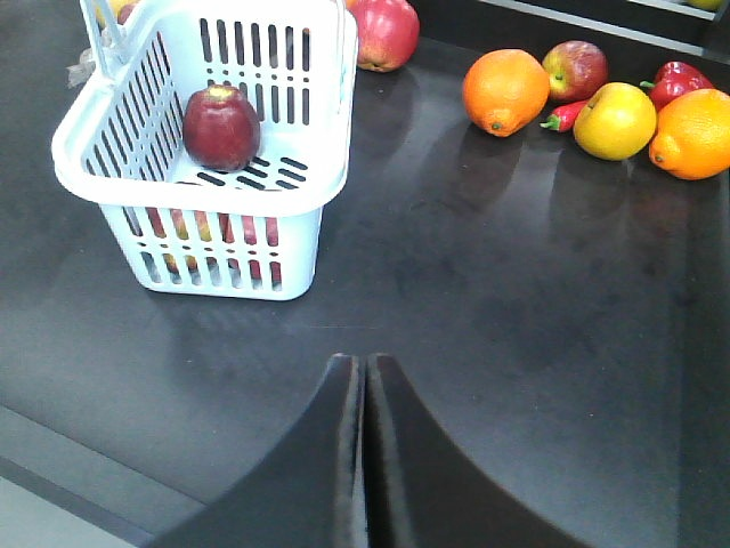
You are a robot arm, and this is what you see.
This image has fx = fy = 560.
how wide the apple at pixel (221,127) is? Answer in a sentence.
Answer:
From the image, the width of the apple at pixel (221,127) is estimated at 7.2 cm.
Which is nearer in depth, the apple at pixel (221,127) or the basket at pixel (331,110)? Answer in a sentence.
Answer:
Depth-wise, of the apple at pixel (221,127) and the basket at pixel (331,110), the nearer is the basket.
